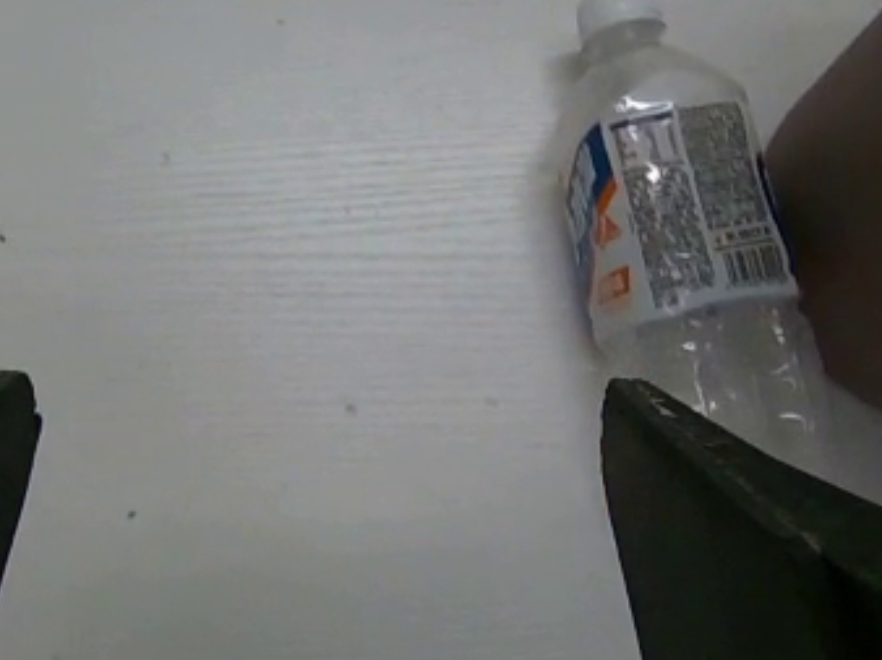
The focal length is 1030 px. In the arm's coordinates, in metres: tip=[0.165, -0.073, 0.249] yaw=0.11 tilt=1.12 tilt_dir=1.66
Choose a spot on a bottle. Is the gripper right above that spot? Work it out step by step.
Bottle: at (677, 249)
Going straight down, the gripper lands at: (307, 481)
Gap right in the picture ≈ 0.123 m
Gap up in the picture ≈ 0.074 m
Picture right, in the arm's axes = (cos(yaw), sin(yaw)) = (cos(0.11), sin(0.11)) = (0.994, 0.110)
Picture up, in the arm's axes = (-sin(yaw), cos(yaw)) = (-0.110, 0.994)
Move = gap right × picture right + gap up × picture up = 0.123 × (0.994, 0.110) + 0.074 × (-0.110, 0.994) = (0.114, 0.087) m
New position = tip + move = (0.165, -0.073) + (0.114, 0.087) = (0.279, 0.014) m
Length of the move = √(0.114² + 0.087²) = 0.143 m
Lined up (within 0.02 m)? 0.143 ≥ 0.02, so no
